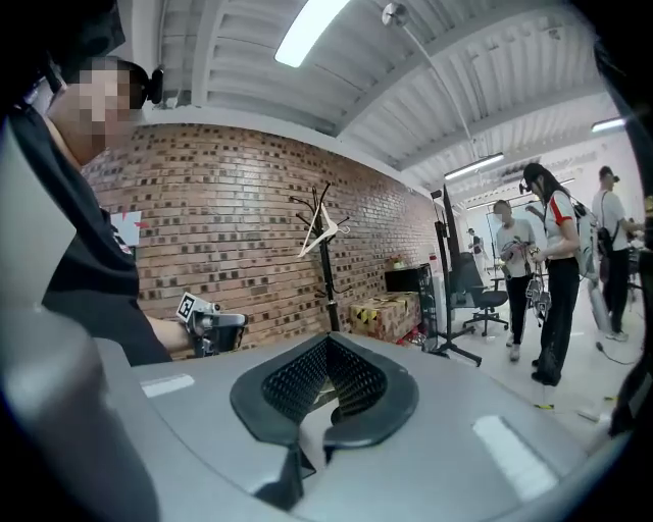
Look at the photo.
pixel (207,204) z distance from camera:
78 cm.
estimated depth of pixel (292,232):
109 cm.
depth of the rack at (328,280):
90 cm.
pixel (396,197) depth:
197 cm.
pixel (330,140) or pixel (396,186) nearer camera:
Pixel (330,140).
pixel (419,243) depth value:
221 cm.
spatial distance pixel (396,197) to the rack at (328,280):
174 cm.
pixel (456,320) depth estimate:
173 cm.
